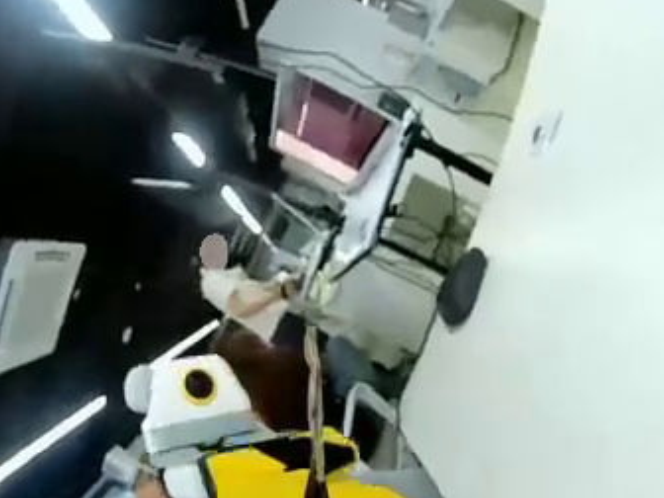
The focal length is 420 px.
[request] Where along the depth axis is the point at (x=58, y=143), counting from the camera?
[reply] 7.4 feet
[request] Where along the depth axis is the point at (x=585, y=313), counting from the camera?
[reply] 0.9 feet
[request] Where along the depth axis is the point at (x=95, y=378), counting from the camera?
[reply] 12.7 feet
